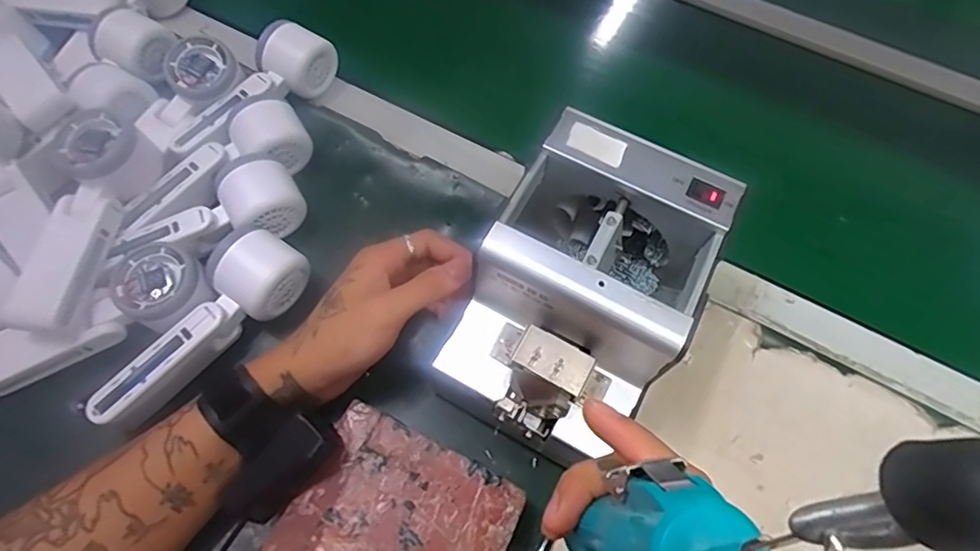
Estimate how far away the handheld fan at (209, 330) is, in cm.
41.4
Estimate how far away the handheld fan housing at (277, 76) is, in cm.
51.2
